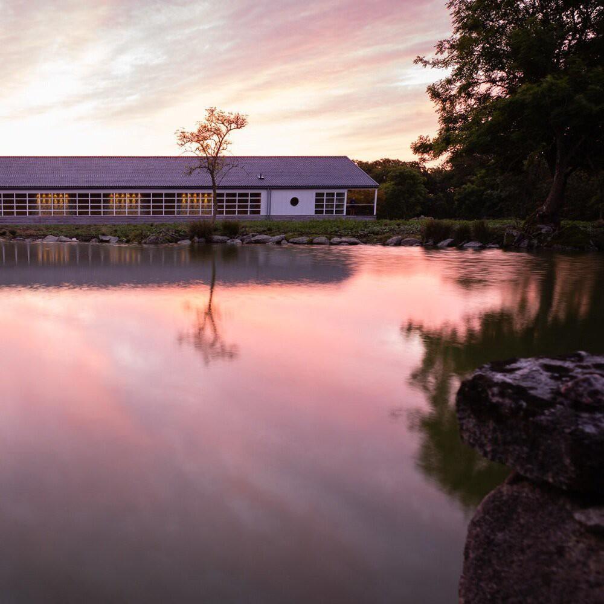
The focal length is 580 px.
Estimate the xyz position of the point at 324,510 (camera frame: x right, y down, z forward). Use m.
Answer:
(0.11, 1.01, 2.79)

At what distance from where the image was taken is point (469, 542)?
2.04 m

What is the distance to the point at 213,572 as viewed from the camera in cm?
233

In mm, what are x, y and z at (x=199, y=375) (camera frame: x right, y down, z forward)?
(-884, 633, 4980)

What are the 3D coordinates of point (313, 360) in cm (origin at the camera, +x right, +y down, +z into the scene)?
(11, 57, 562)

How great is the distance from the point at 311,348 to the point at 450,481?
308cm

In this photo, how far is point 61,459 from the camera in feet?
10.8

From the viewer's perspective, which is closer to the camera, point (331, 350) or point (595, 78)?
point (331, 350)

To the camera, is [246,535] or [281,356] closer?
[246,535]

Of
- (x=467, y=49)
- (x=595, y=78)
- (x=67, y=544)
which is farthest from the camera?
(x=467, y=49)

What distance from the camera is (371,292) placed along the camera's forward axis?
10.7 meters

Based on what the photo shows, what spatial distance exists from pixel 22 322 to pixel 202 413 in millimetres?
4265

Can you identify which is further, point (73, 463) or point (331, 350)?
point (331, 350)

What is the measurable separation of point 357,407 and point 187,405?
1.25m

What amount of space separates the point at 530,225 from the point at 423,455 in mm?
23999

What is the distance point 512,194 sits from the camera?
160ft

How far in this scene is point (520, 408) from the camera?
1887mm

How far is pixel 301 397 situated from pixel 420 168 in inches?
2931

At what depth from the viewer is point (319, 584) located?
228 centimetres

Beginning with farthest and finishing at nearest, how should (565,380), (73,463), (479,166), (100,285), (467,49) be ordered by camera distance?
(479,166) > (467,49) > (100,285) > (73,463) > (565,380)

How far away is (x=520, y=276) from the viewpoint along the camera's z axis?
13.6m

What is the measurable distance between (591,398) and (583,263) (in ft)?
55.9

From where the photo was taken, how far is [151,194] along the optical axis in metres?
45.0
